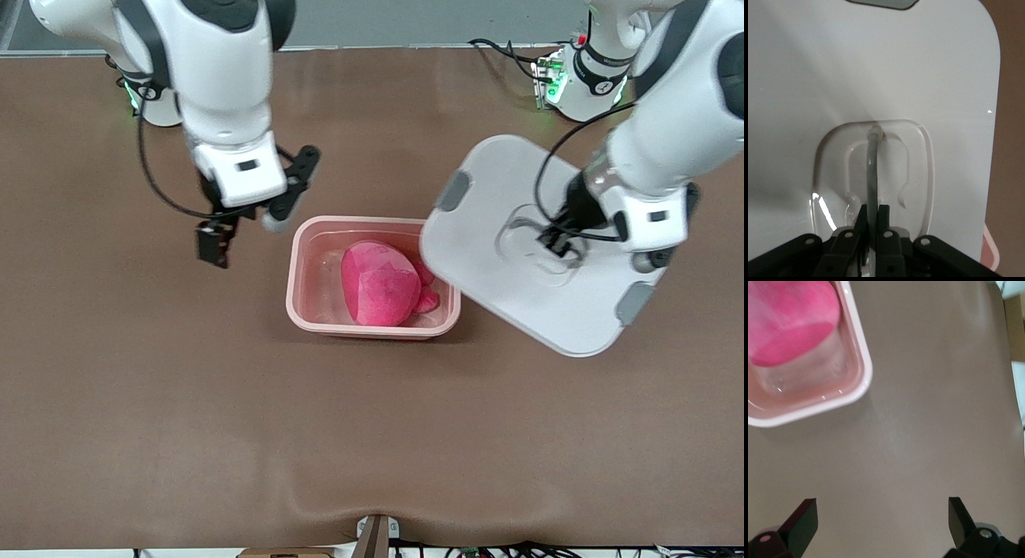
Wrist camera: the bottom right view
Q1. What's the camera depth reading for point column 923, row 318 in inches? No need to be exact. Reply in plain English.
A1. From the viewpoint of this photo, point column 923, row 318 is 20 in away.

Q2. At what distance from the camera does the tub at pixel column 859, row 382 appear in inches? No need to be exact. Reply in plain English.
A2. The tub at pixel column 859, row 382 is at a depth of 15 in.

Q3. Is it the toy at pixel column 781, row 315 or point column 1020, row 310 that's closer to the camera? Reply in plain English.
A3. Comparing the toy at pixel column 781, row 315 with point column 1020, row 310, the nearer to the camera is the toy at pixel column 781, row 315.

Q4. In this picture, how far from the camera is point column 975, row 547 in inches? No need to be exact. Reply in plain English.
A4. The range from the camera to point column 975, row 547 is 4 in.

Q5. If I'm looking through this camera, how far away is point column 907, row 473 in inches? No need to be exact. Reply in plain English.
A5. Relative to the camera, point column 907, row 473 sits at a depth of 24 in.

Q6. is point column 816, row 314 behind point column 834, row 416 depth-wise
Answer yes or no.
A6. no

